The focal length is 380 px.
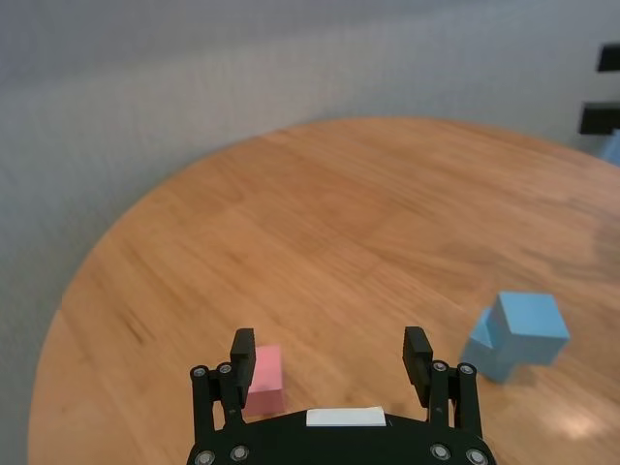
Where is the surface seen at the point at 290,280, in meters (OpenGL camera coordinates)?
(-0.013, -0.037, -0.324)

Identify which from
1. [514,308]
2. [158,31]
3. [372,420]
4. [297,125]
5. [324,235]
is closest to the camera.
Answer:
[372,420]

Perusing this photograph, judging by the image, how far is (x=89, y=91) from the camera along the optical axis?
39.8cm

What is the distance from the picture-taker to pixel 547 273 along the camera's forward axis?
31.4 cm

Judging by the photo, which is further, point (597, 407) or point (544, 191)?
point (544, 191)

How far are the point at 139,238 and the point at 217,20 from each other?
256 millimetres

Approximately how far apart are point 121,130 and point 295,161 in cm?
20.6

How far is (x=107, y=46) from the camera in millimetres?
383

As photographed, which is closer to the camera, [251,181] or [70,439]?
[70,439]

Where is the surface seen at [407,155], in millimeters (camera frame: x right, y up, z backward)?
(125, 100, -468)

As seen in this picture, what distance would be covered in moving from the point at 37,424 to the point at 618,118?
0.402 metres

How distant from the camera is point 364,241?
0.356 meters

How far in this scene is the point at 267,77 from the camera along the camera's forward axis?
48.8cm

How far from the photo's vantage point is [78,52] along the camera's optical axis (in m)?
0.375

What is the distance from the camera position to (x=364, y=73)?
1.825ft

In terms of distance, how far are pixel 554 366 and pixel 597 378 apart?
25 millimetres

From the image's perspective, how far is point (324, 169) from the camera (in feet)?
1.491
